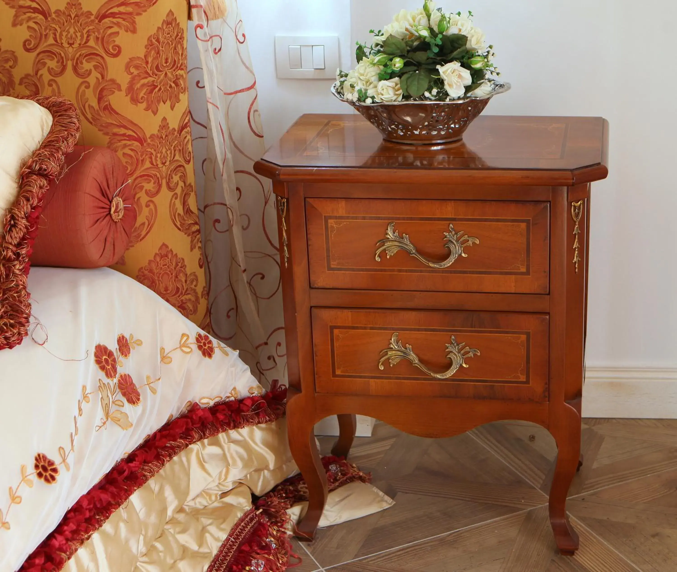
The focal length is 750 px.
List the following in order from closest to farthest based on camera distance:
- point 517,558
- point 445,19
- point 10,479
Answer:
point 10,479 → point 445,19 → point 517,558

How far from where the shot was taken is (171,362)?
1.35 metres

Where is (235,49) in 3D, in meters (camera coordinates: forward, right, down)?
(1.50, -0.21, -0.47)

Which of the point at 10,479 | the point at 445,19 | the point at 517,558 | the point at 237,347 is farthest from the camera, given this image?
the point at 237,347

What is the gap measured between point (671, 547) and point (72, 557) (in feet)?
3.49

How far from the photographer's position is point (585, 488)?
159 centimetres

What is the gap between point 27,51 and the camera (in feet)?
4.34

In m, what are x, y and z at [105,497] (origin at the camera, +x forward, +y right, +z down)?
(1.16, -0.36, 0.33)

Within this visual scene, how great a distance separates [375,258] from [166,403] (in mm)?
463

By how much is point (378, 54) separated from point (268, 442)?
0.77 metres

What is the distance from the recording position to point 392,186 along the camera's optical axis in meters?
1.18

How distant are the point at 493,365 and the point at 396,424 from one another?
209mm

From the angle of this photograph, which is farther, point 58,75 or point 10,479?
point 58,75

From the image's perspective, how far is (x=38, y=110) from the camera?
3.83 feet

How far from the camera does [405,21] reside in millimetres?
1201

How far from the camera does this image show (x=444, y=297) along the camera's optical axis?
1.23 metres

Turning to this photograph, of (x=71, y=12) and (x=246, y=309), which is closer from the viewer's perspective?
(x=71, y=12)

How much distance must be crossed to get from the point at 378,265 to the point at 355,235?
62 millimetres

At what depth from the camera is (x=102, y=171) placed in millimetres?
1230

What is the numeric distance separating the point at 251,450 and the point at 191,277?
36 centimetres

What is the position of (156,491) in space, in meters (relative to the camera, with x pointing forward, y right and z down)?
(1.31, -0.32, 0.36)

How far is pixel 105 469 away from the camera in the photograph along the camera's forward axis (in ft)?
3.86

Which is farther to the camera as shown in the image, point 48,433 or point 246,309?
point 246,309
